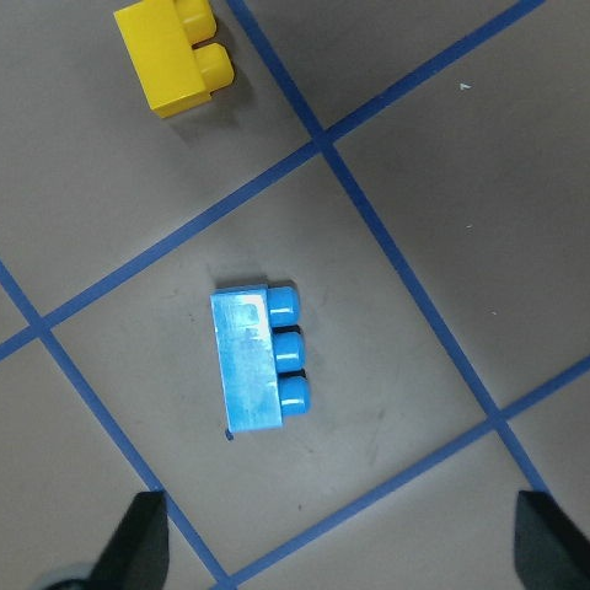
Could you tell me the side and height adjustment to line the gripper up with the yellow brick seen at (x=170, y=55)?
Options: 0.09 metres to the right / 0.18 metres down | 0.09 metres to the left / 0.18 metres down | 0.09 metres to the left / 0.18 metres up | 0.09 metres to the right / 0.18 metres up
0.09 metres to the left / 0.18 metres up
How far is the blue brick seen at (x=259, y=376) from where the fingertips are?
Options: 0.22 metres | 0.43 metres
0.22 metres
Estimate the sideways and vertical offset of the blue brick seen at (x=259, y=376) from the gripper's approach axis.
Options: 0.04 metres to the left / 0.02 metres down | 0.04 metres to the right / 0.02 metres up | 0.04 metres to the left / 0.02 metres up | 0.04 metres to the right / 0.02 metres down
0.04 metres to the left / 0.02 metres down
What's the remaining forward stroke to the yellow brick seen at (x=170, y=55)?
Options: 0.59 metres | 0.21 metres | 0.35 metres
0.21 metres
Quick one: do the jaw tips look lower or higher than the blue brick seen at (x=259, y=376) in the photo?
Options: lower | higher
lower
